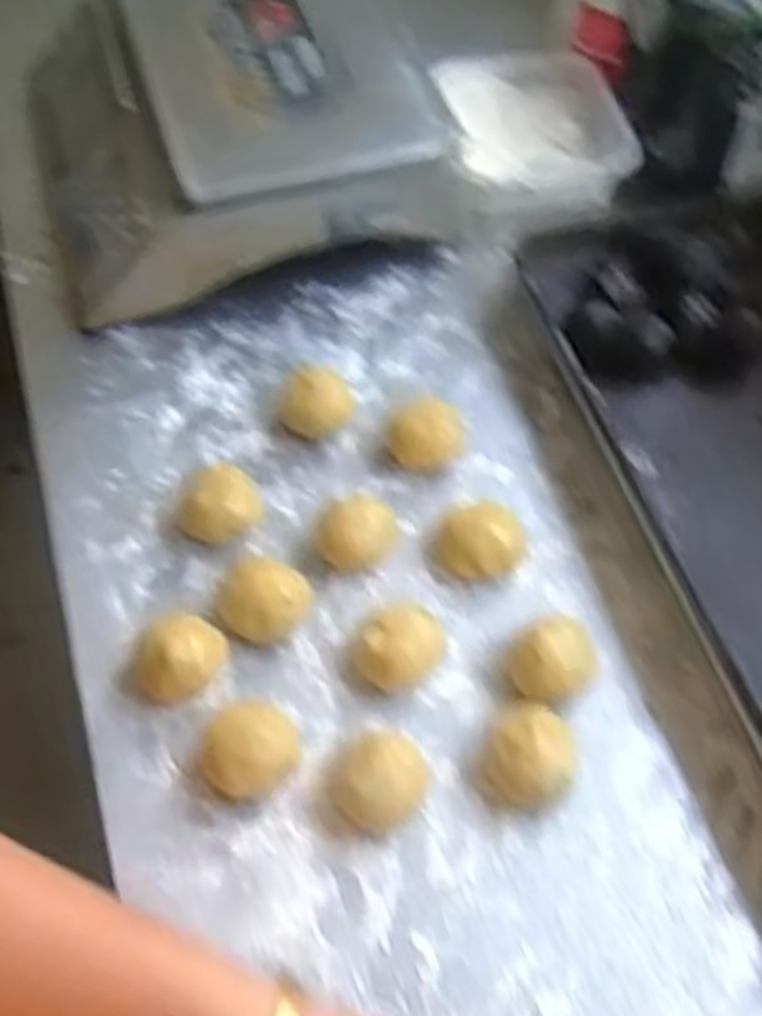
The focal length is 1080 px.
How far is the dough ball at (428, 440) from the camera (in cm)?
79.4
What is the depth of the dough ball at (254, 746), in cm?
66.6
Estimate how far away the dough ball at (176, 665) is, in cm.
70.5
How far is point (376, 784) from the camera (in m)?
0.63
